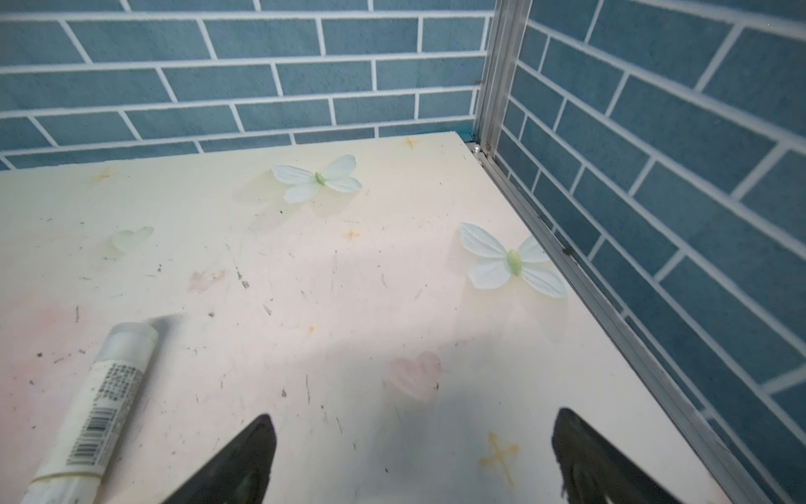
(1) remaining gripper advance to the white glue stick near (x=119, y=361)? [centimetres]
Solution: 7.3
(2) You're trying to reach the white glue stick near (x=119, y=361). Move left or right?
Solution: left
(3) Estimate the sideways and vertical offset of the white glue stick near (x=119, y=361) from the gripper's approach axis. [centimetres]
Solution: left: 18.0, then down: 4.2
